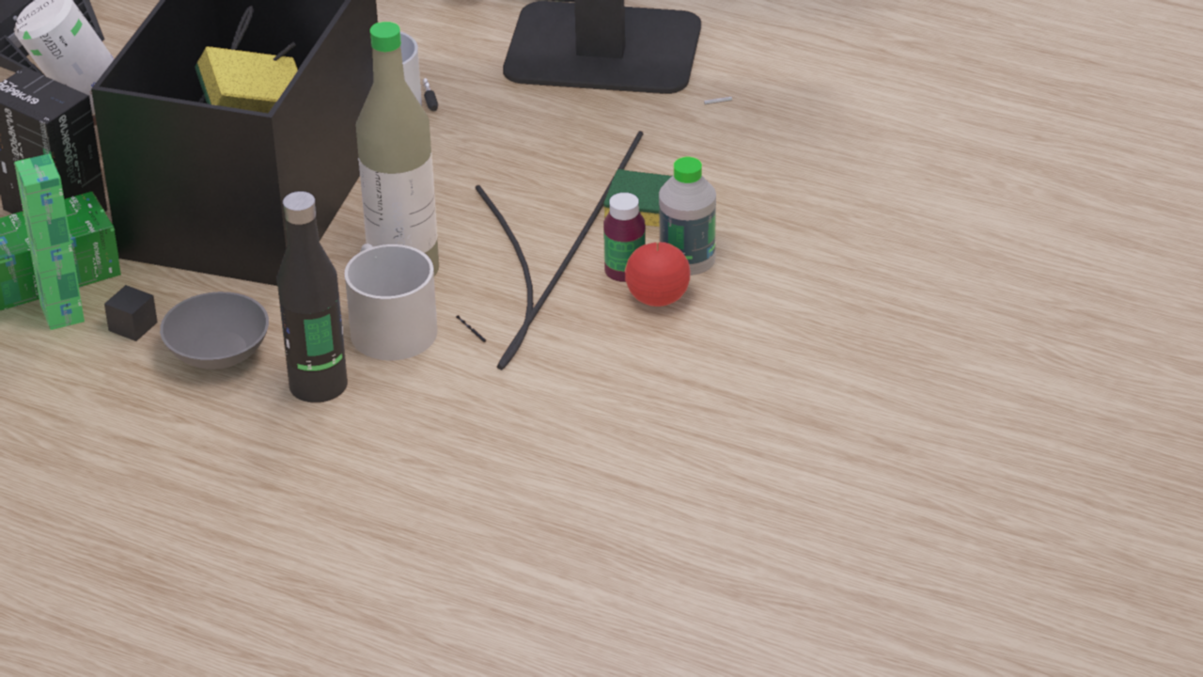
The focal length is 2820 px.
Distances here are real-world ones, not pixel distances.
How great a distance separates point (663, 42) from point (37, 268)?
828 mm

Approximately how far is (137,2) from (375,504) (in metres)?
0.98

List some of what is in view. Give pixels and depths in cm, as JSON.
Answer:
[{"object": "sponge", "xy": [243, 78], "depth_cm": 300.3}, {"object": "box", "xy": [50, 241], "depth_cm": 288.8}]

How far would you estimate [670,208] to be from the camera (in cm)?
296.0

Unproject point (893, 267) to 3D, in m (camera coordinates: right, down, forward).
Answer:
(0.311, -0.076, 3.012)

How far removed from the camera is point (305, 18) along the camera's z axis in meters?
3.15

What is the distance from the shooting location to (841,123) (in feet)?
10.57

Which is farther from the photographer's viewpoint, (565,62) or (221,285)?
(565,62)

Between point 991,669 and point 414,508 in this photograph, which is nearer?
point 991,669

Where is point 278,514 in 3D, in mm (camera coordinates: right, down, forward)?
(-312, 170, 2727)

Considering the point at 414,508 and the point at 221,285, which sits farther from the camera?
the point at 221,285

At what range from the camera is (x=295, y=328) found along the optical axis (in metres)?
2.80

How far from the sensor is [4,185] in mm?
3094

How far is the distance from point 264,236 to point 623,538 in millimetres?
552

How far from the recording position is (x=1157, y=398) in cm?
283.8

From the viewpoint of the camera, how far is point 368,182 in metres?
2.93

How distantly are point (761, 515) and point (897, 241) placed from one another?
0.46m

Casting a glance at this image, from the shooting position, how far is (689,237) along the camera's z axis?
2976 mm
